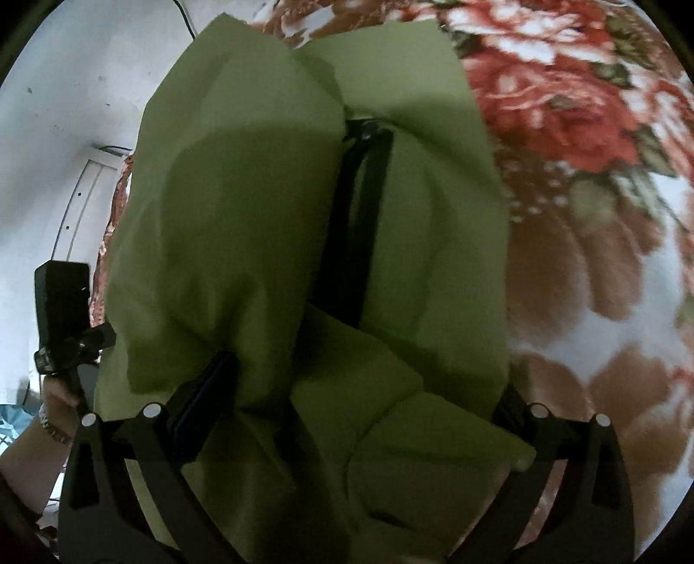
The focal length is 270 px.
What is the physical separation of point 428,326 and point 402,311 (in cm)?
1.2

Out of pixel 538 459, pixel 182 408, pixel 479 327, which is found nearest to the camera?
pixel 538 459

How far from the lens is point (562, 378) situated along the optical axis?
0.268 ft

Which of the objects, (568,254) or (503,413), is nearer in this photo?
(503,413)

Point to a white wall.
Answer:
[65, 108]

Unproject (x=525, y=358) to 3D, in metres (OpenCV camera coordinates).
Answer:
(0.078, 0.034, 0.093)

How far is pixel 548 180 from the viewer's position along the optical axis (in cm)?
10.2

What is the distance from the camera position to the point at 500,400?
0.07m

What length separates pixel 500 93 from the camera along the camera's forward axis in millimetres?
124

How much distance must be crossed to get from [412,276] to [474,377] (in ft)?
0.15

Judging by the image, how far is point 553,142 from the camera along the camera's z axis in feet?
0.34

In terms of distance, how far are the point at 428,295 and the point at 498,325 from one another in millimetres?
31

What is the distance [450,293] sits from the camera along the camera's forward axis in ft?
0.32

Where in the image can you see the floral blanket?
(585, 216)

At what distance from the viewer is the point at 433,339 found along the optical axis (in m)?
0.10

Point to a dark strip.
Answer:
[351, 234]

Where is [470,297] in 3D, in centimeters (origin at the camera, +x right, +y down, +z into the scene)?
(4.7, 0.6, 9.3)

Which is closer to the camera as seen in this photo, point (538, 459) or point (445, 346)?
point (538, 459)

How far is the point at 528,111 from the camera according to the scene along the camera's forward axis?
11.2 centimetres

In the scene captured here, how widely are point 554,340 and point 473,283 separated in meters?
0.05
